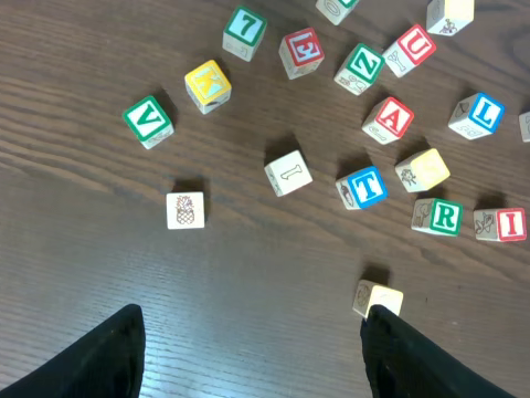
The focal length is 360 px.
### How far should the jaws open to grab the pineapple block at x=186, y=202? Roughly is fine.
30 mm

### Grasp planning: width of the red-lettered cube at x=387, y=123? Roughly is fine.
36 mm

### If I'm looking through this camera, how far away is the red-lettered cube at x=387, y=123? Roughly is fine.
324 mm

